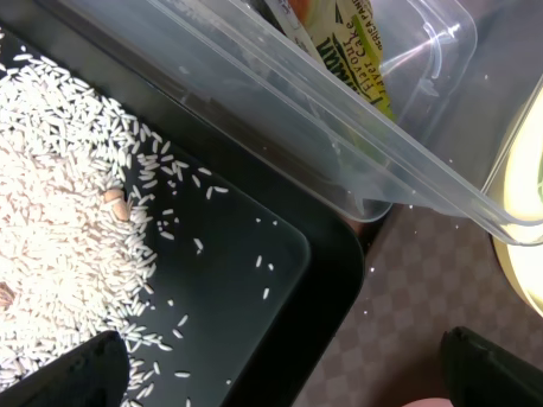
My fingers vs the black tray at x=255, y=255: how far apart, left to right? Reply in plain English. From here, 1.3 centimeters to the left.
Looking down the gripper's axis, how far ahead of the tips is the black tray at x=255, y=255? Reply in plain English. Close to 9.9 centimeters.
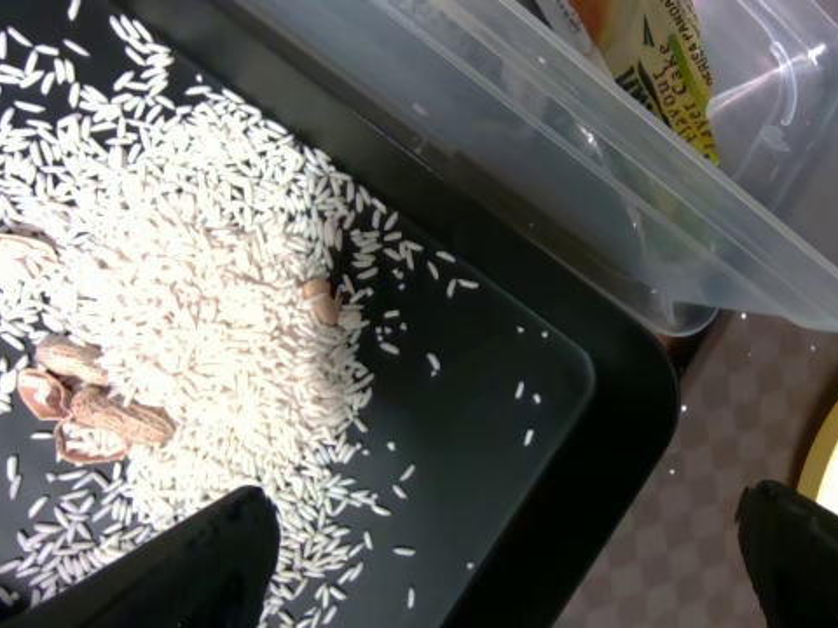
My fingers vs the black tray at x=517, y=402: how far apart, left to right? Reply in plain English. From here, 0.5 centimeters to the right.
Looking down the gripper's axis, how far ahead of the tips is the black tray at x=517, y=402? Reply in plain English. Close to 9.7 centimeters.
